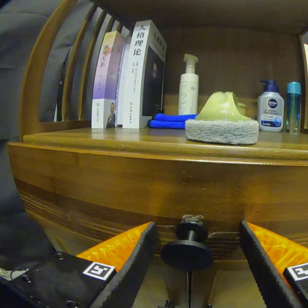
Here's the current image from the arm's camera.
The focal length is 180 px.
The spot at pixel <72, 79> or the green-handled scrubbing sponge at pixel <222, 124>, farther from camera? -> the spot at pixel <72, 79>
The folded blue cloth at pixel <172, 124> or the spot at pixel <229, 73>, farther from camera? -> the spot at pixel <229, 73>
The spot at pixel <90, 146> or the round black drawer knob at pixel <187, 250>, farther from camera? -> the spot at pixel <90, 146>
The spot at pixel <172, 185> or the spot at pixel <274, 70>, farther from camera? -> the spot at pixel <274, 70>
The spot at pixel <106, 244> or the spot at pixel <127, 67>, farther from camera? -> the spot at pixel <127, 67>
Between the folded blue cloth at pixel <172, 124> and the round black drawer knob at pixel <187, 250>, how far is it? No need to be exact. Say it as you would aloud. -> twenty-six centimetres
